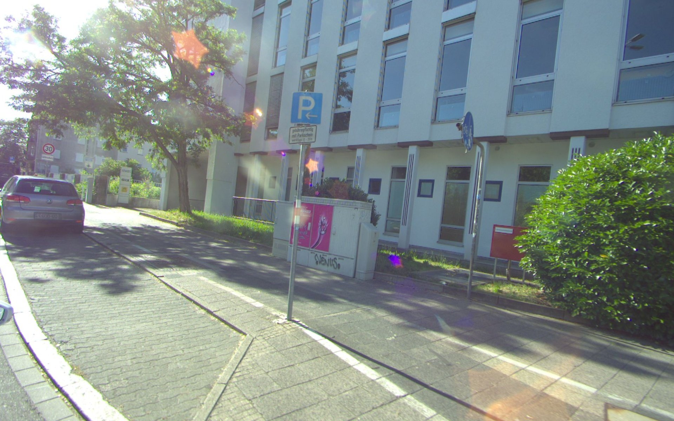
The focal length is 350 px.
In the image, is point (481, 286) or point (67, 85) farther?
point (67, 85)

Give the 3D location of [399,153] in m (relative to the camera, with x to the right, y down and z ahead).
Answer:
(2.45, -2.55, 13.87)

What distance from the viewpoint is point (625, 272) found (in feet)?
16.9

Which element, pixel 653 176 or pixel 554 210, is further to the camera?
pixel 554 210

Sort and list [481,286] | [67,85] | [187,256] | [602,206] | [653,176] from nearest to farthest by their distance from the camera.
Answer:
[653,176] → [602,206] → [481,286] → [187,256] → [67,85]

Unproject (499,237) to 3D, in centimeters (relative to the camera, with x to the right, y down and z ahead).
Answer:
(373, 39, 803)

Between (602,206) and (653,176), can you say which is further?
(602,206)

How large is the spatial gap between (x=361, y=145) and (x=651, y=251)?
9809 millimetres

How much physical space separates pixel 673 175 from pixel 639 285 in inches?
65.1

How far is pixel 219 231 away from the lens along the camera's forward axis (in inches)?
488

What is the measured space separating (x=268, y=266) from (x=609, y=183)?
22.0 ft

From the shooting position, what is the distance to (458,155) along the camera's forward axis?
478 inches

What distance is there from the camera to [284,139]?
16.9 metres

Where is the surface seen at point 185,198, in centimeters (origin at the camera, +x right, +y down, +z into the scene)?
(-749, -103, 1692)

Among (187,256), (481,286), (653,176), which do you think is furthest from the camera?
(187,256)

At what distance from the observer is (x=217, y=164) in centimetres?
1930

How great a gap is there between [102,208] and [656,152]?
24251 millimetres

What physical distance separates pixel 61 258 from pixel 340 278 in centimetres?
561

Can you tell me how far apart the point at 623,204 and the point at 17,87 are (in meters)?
18.1

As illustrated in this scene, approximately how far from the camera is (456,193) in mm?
12181

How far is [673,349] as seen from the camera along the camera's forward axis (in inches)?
194

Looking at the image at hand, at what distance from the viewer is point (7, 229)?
28.9ft

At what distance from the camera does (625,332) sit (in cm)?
539
